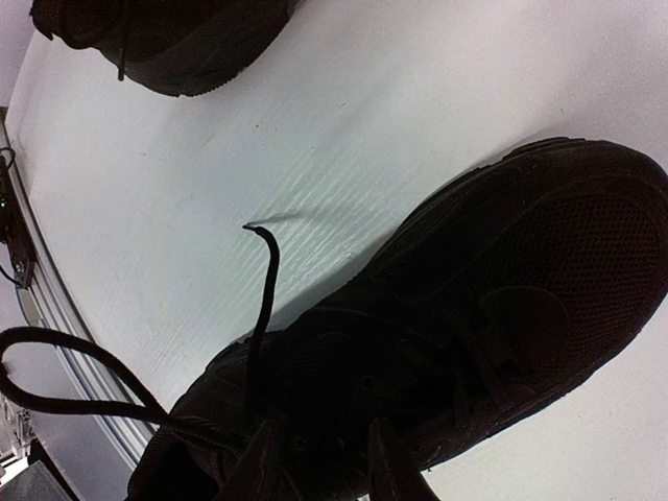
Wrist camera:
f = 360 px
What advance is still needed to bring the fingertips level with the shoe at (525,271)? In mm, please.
16
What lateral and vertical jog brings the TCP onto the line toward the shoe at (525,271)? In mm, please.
right 53, up 43
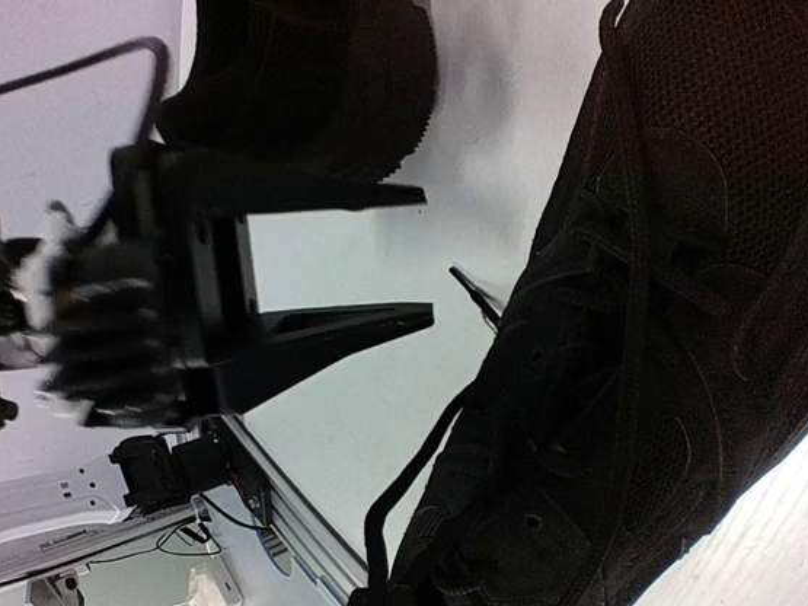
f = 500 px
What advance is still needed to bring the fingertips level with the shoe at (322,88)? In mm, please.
155
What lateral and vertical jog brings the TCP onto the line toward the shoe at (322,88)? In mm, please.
left 27, up 101
